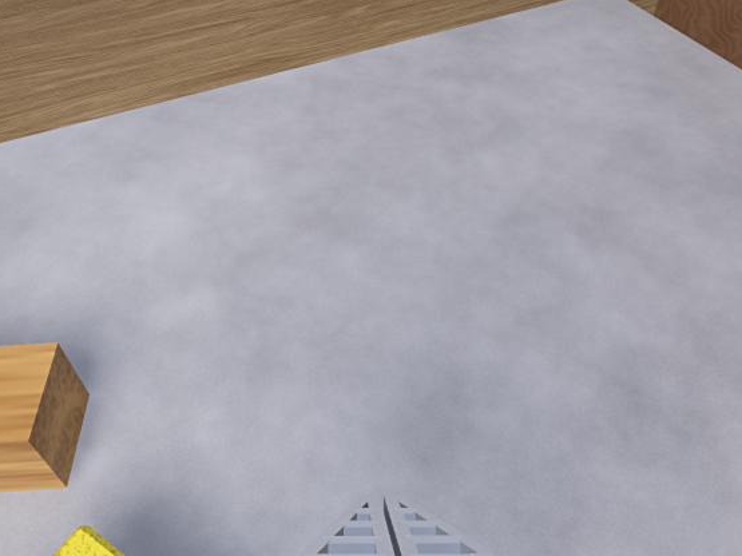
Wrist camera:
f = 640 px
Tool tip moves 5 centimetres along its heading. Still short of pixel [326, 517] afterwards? Yep.
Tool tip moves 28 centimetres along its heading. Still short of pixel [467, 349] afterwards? Nope.
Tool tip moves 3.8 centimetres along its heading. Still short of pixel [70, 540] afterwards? Yep.
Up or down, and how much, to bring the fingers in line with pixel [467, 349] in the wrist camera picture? 1.2 centimetres up.
